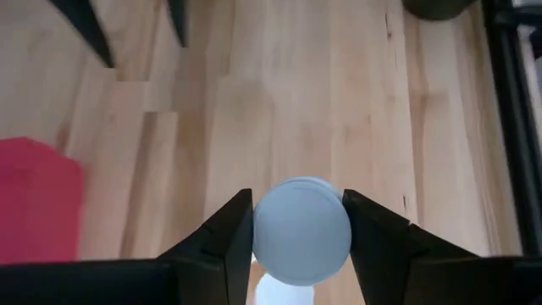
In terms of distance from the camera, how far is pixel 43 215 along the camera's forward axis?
0.818ft

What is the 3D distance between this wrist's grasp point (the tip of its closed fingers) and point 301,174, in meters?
0.187

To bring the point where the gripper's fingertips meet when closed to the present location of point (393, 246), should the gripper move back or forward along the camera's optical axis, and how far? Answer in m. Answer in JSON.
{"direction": "back", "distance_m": 0.043}

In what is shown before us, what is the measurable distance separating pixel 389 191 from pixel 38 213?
33.5 cm

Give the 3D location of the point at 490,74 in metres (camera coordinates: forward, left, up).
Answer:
(0.306, -0.243, 0.089)

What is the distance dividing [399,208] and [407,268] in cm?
24.1

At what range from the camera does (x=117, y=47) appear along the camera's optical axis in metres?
0.351

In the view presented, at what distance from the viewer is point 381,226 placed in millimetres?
73

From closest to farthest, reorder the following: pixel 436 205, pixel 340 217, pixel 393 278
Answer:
pixel 393 278, pixel 340 217, pixel 436 205

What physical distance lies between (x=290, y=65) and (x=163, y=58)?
0.526ft

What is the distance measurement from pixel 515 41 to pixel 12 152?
0.549 meters

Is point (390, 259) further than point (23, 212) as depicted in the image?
No

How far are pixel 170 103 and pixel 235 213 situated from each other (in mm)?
280

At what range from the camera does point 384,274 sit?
0.072 metres

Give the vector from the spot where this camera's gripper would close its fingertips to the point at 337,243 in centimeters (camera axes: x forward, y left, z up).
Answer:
(-2.1, -0.9, -1.1)

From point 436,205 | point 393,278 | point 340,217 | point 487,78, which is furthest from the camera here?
point 487,78

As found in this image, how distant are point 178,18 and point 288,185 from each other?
167 mm

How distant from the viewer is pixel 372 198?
283 millimetres

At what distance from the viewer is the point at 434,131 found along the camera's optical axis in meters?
0.295

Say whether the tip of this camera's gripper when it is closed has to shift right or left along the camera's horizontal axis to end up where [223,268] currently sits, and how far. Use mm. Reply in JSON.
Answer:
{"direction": "left", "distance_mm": 22}

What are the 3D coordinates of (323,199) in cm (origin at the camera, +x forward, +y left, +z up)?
(9.0, -1.6, -1.5)

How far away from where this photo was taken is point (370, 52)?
12.77 inches

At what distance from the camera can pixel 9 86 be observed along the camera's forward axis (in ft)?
1.138

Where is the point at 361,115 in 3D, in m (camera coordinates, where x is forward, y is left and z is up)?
(0.306, -0.096, 0.042)

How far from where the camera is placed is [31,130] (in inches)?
13.02

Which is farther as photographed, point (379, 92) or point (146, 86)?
point (146, 86)
